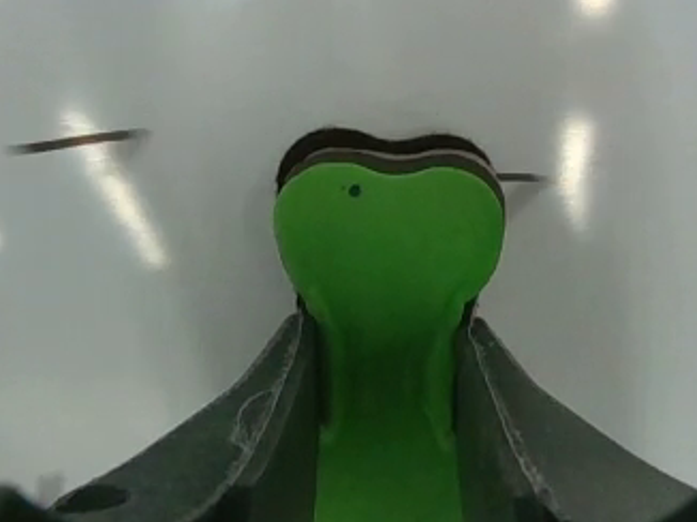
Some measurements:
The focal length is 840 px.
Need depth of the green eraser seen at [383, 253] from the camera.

Around 137 mm

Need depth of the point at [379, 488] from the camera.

Around 152 mm

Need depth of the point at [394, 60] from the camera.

Around 143 mm

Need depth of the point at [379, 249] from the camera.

Around 137 mm

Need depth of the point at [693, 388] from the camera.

Around 171 mm

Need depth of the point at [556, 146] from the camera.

Around 150 mm

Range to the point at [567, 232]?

Around 157 mm

